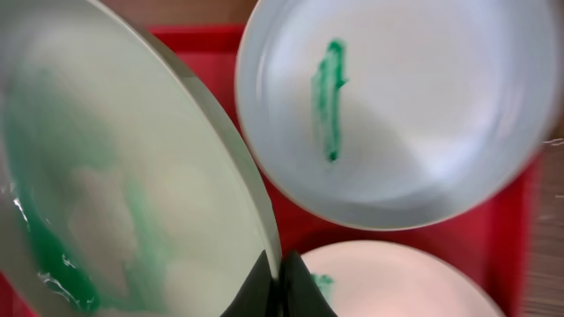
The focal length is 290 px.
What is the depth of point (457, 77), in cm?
18.1
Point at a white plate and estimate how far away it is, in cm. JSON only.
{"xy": [390, 140], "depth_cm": 19.2}
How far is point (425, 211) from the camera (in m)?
0.181
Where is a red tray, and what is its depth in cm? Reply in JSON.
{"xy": [478, 241], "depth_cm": 19.3}
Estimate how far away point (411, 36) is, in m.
0.181
